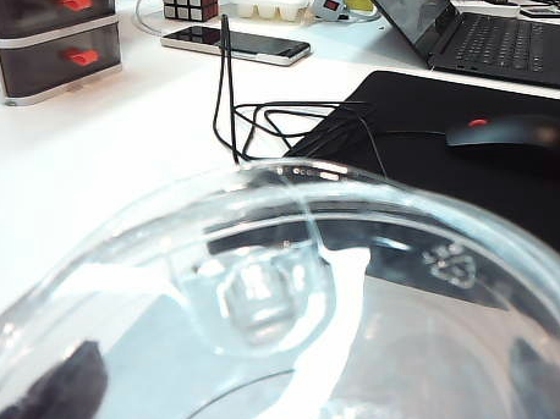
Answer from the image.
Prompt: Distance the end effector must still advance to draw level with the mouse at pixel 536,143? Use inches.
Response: 11.5 in.

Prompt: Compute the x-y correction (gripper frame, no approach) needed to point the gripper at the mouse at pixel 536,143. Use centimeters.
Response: Right: 13.7 cm, then down: 11.8 cm.

